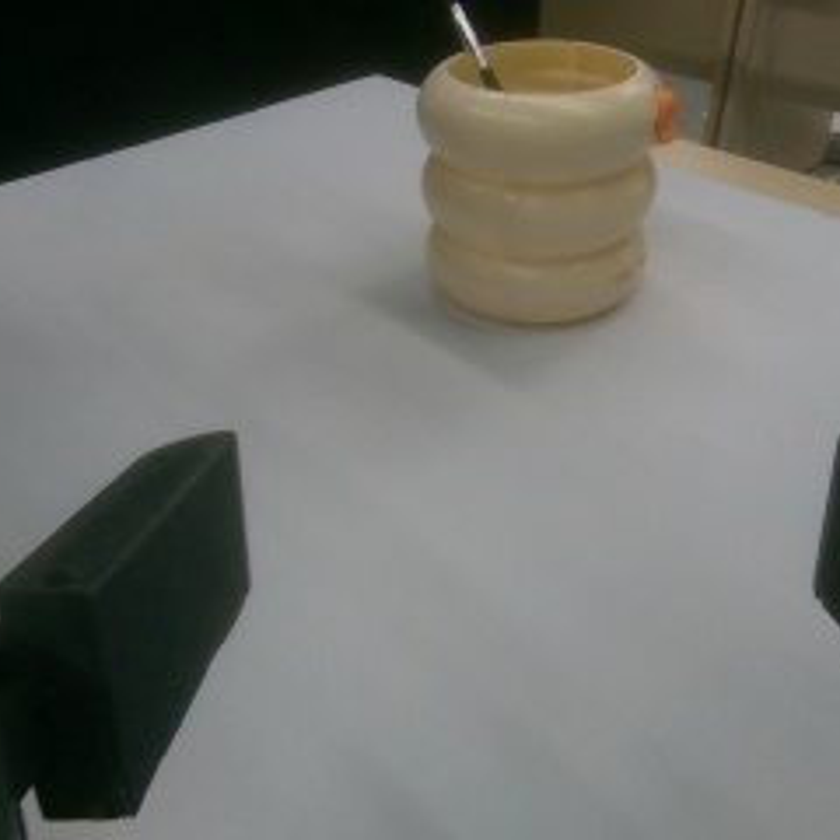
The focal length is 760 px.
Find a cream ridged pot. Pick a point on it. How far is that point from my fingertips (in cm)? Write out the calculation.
Where the fingertips would meet: pixel (521, 464), depth ~ 11.2 cm
Cream ridged pot: pixel (537, 180), depth ~ 29.4 cm
Forward = object depth - fingertip depth = 29.4 - 11.2 = 18.2 cm
Right of the fingertips ~ 2.1 cm
Down from the fingertips ~ -9.9 cm
Distance = sqrt(forward**2 + right**2 + down**2) = sqrt(18.2**2 + 2.1**2 + (-9.9)**2) = 20.8 cm
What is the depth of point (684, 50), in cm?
146.7
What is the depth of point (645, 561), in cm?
24.0
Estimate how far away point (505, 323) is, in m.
0.344
